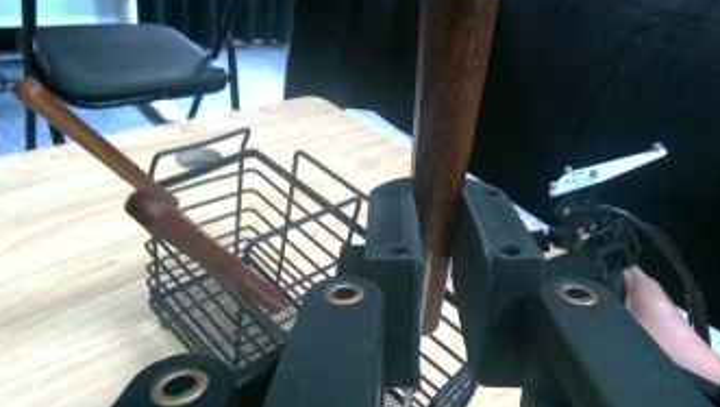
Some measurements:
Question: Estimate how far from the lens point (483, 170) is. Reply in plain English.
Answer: From the viewpoint of this photo, point (483, 170) is 141.0 cm away.

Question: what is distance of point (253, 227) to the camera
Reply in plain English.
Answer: From the lens, point (253, 227) is about 44.0 cm away.

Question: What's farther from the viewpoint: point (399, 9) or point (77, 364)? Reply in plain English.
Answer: Seen from the camera, of point (399, 9) and point (77, 364) the further one is point (399, 9).

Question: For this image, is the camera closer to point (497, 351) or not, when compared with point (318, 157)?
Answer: yes

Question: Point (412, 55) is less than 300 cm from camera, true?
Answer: yes

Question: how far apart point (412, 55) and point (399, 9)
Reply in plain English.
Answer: The distance from point (412, 55) to point (399, 9) is 13.6 cm.

